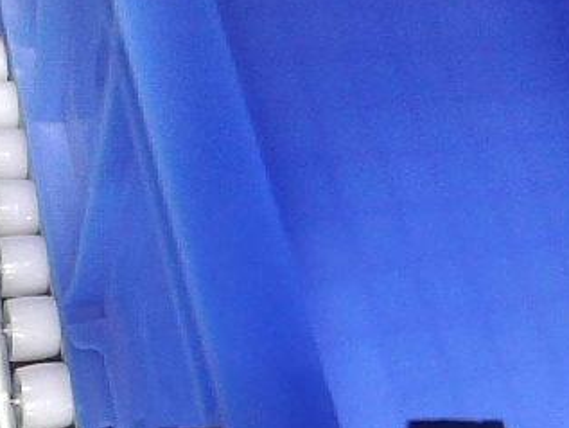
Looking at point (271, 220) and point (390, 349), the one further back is point (390, 349).
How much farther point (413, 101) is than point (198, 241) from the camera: nine inches.
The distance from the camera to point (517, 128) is fourteen inches.
